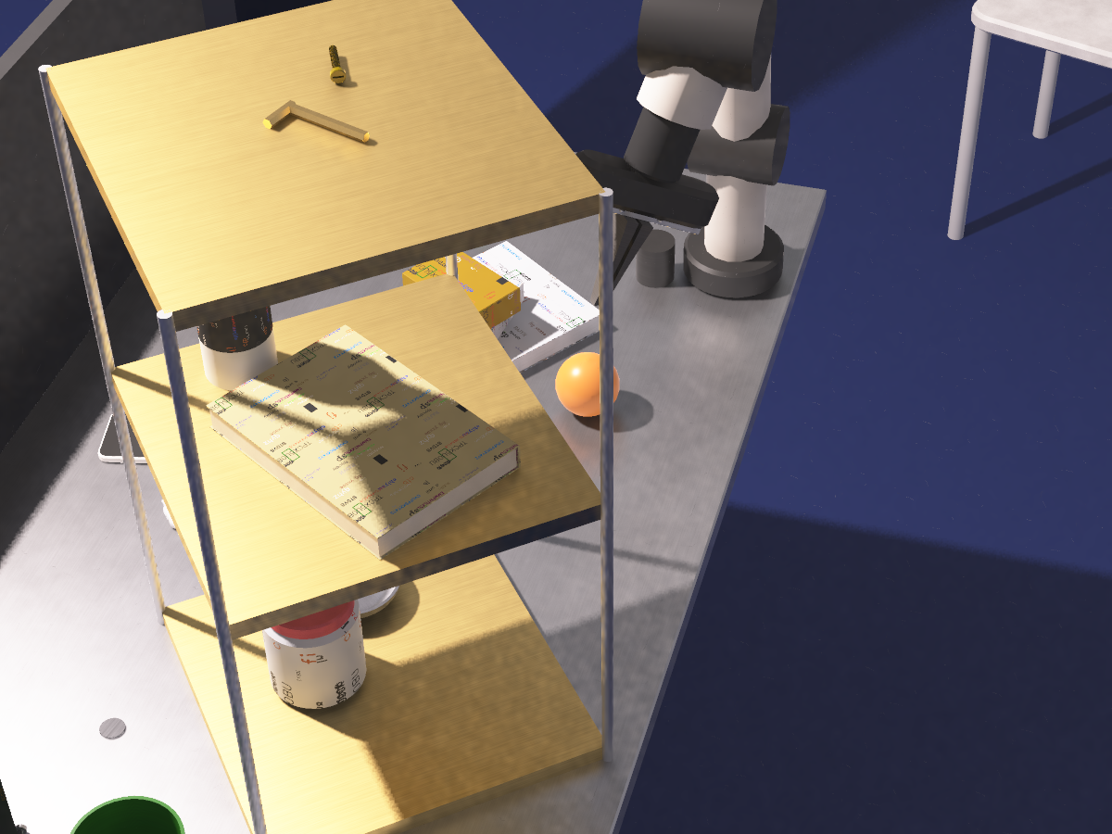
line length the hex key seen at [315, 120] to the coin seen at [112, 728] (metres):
0.64
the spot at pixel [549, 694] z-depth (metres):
1.80
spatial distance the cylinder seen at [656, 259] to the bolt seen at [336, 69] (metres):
0.80
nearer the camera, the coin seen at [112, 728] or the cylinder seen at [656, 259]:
coin
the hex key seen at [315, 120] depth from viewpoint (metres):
1.43
